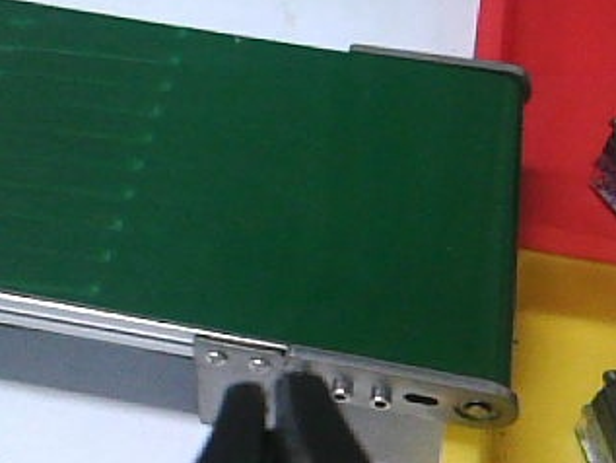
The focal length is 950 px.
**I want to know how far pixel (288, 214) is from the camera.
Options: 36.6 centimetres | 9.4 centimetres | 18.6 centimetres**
36.6 centimetres

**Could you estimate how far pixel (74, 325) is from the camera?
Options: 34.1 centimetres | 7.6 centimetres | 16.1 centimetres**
34.1 centimetres

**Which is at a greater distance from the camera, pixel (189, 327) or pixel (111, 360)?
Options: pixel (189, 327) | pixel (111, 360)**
pixel (111, 360)

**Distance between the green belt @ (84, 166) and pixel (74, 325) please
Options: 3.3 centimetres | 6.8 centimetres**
6.8 centimetres

